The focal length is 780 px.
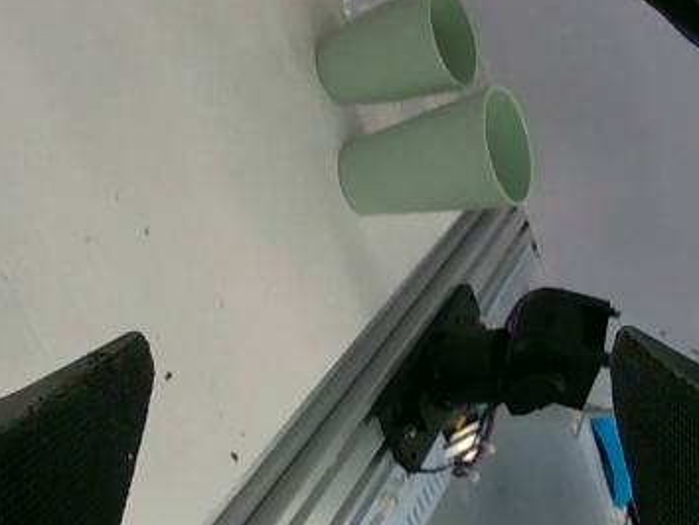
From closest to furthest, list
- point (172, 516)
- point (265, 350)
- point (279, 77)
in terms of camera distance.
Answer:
point (172, 516) → point (265, 350) → point (279, 77)

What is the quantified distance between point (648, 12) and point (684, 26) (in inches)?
18.01

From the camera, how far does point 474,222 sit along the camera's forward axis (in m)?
0.789

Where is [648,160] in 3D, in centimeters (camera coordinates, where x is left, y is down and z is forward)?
(-32.1, -10.9, 81.4)

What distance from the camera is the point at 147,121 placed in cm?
43.8

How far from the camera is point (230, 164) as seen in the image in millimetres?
491

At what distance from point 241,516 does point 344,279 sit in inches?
7.52

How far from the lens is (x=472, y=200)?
1.781 feet

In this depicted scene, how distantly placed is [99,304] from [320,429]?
0.652ft

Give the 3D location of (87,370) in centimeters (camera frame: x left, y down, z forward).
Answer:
(4.1, 1.7, 12.3)

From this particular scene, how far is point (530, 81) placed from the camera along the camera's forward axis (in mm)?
830

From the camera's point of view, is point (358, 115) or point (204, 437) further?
point (358, 115)

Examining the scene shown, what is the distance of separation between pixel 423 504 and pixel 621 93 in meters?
0.465

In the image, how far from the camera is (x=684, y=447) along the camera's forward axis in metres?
0.108

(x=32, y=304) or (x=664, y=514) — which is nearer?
(x=664, y=514)

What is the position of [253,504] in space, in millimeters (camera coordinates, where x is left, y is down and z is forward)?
(57, 145, 470)

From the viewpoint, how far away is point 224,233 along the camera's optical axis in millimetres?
477

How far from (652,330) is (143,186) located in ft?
2.247

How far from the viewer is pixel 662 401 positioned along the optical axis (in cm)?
11.6

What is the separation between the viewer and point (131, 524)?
1.289 feet

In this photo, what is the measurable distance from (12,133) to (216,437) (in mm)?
199

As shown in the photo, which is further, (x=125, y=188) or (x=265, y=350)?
(x=265, y=350)

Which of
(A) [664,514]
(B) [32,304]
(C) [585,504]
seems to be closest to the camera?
(A) [664,514]
